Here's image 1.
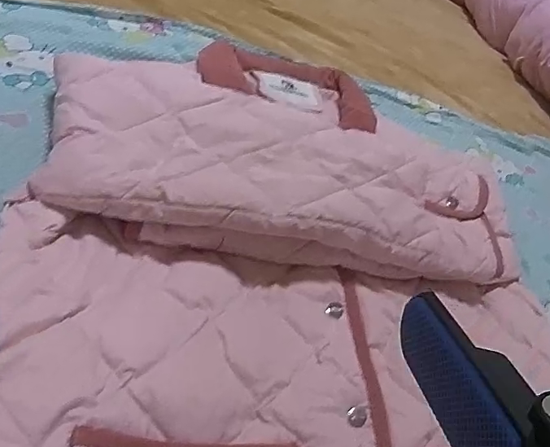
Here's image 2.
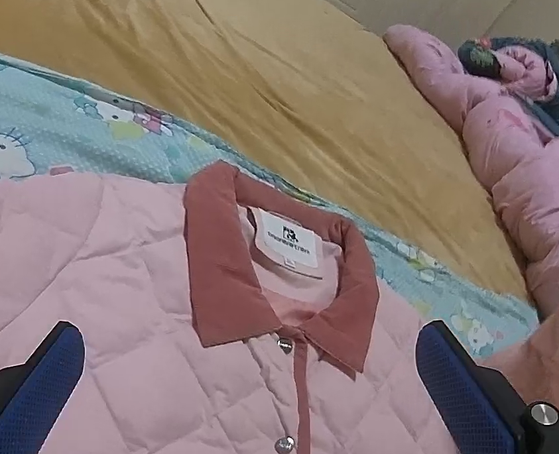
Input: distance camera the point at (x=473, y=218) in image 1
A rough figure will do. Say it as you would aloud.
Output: Twenty inches.
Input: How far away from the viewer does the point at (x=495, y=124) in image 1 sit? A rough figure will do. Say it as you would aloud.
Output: Thirty-four inches.
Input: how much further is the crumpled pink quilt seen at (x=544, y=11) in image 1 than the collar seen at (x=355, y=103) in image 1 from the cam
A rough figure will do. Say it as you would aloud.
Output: Fifteen inches.
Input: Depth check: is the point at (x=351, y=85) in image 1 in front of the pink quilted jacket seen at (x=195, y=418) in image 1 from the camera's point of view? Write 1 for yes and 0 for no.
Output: 0
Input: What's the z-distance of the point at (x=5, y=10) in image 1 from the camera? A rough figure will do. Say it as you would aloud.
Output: Twenty-two inches.
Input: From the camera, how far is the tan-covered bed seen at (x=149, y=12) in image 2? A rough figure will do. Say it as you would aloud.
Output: Twenty-four inches.
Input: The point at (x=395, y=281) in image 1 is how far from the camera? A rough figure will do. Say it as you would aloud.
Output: Eighteen inches.
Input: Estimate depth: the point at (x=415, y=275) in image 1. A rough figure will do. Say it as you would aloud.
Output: Eighteen inches.
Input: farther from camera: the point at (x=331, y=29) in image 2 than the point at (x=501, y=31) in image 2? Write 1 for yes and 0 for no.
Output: 0
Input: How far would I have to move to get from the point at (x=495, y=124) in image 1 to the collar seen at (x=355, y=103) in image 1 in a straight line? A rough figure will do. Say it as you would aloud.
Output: Fifteen inches.
